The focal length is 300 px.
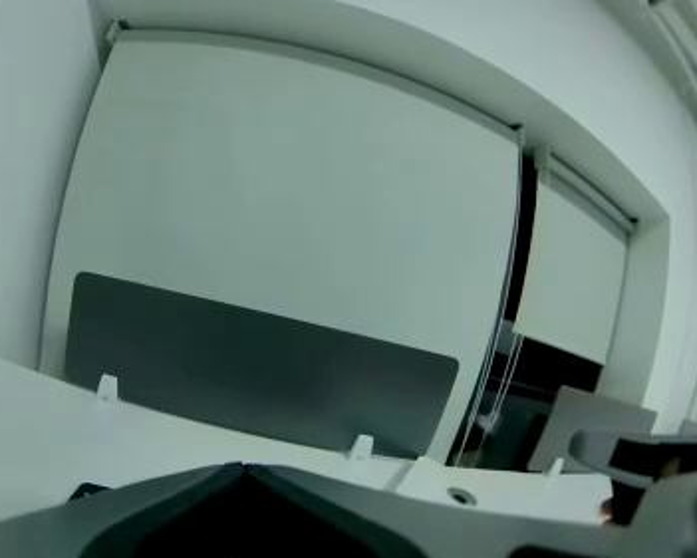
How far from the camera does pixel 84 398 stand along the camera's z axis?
1.297ft

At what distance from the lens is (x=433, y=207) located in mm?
838

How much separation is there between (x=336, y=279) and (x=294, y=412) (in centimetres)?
33.7

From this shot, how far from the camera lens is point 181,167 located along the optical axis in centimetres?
63.7

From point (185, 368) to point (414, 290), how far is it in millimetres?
588

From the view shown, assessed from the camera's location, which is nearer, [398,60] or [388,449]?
[388,449]

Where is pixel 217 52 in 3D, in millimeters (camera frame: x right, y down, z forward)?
(-299, -627, 670)

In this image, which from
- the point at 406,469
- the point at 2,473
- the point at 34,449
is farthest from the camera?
the point at 406,469

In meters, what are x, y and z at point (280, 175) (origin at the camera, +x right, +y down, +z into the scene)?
(-0.153, -0.255, 0.712)

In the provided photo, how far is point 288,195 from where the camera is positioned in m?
0.717

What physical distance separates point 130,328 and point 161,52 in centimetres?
75.8

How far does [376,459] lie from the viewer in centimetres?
59.0

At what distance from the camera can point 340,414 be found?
22.18 inches

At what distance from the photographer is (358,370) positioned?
56.9 cm

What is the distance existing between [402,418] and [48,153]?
3.370 feet

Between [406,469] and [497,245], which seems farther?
[497,245]

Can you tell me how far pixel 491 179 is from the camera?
0.906 meters

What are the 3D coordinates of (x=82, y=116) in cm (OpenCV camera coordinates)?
(-67.3, -48.8, 56.3)

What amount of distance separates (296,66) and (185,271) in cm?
62.1

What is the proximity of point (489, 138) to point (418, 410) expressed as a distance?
2.633ft

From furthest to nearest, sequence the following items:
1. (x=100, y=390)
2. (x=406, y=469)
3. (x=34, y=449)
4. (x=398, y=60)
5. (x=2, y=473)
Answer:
(x=398, y=60)
(x=406, y=469)
(x=100, y=390)
(x=34, y=449)
(x=2, y=473)

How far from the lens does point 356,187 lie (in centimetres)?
77.1
